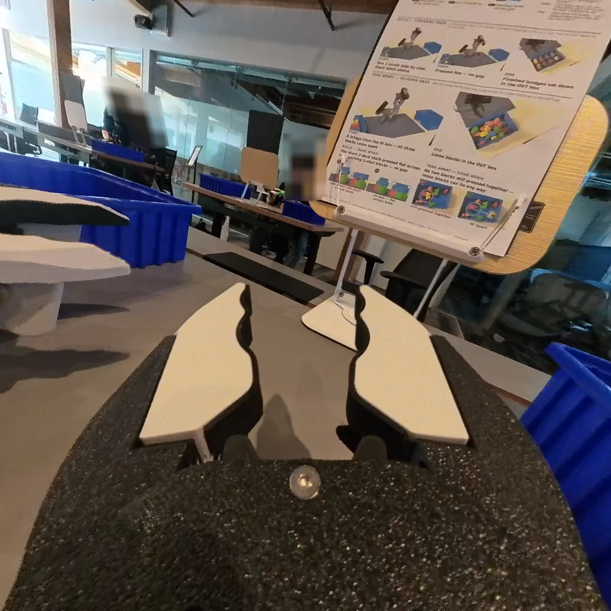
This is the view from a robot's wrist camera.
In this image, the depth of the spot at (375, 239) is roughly 363.3cm.
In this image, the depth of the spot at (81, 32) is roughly 483.7cm.
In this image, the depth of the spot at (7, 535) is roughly 11.5cm.
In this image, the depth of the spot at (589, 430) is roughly 20.7cm.
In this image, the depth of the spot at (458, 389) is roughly 7.1cm.
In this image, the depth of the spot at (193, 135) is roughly 456.8cm.
